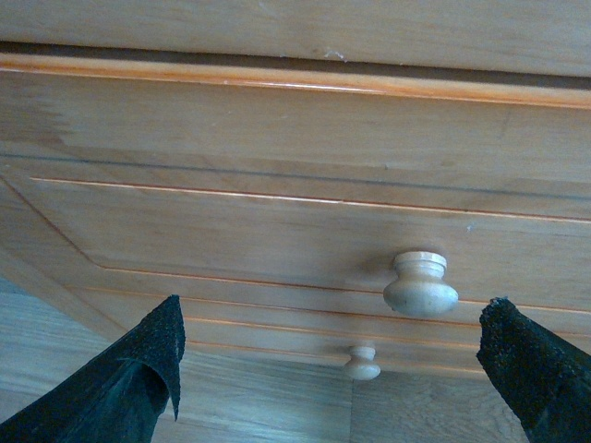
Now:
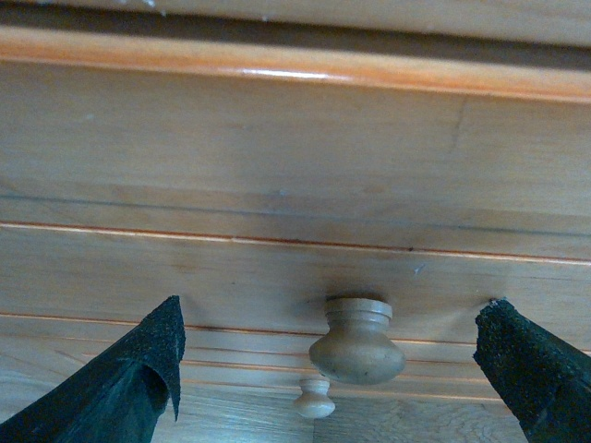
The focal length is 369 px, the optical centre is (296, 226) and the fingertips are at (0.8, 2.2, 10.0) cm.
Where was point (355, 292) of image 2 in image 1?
[420, 246]
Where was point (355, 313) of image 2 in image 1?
[419, 262]
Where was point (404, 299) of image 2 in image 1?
[456, 255]
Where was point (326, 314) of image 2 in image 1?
[395, 265]
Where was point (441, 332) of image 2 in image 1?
[482, 290]
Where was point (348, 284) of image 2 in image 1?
[415, 240]
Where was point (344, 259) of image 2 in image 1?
[416, 218]
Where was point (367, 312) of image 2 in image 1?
[429, 261]
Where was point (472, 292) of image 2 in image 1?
[510, 248]
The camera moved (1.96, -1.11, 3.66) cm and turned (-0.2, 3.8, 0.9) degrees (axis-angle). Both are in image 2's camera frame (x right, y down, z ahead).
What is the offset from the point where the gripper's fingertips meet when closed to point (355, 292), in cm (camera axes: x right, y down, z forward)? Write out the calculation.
Match in image 1: (420, 246)
Lens distortion: small
Corrected for the turn = (420, 246) rotated by (0.2, -3.8, -0.9) degrees = (394, 243)
Shift in y = 243 - 292 = -49 px
Pixels from centre = 243 - 226 = 17 px
Depth = (focal length * move down - pixels from centre * move ahead) / shift = (369 * (-1.11) - 17 * 3.66) / (-49) = (-409.59 - 62.22) / (-49) = -471.81 / (-49) = 9.6 cm
Right of the camera = (x - centre x) * depth / focal length = (355 - 296) * 9.6 / 369 = 1.5 cm
Down from the camera = (y - centre y) * depth / focal length = (292 - 226) * 9.6 / 369 = 1.7 cm
Offset = (right, down, depth) - fingertips = (1.5, 1.7, 9.6) - (0.8, 2.2, 10.0) = (0.7, -0.5, -0.4) cm
Between the fingers? yes
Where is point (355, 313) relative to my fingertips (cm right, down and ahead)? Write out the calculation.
Match in image 1: (419, 262)
Lens distortion: small
Corrected for the turn = (419, 262) rotated by (0.2, -3.8, -0.9) degrees = (393, 258)
Shift in y = 258 - 313 = -55 px
Pixels from centre = 258 - 226 = 32 px
Depth = (focal length * move down - pixels from centre * move ahead) / shift = (369 * (-1.11) - 32 * 3.66) / (-55) = (-409.59 - 117.12) / (-55) = -526.71 / (-55) = 9.6 cm
Right of the camera = (x - centre x) * depth / focal length = (355 - 296) * 9.6 / 369 = 1.5 cm
Down from the camera = (y - centre y) * depth / focal length = (313 - 226) * 9.6 / 369 = 2.3 cm
Offset = (right, down, depth) - fingertips = (1.5, 2.3, 9.6) - (0.8, 2.2, 10.0) = (0.7, 0.1, -0.4) cm
Between the fingers? yes
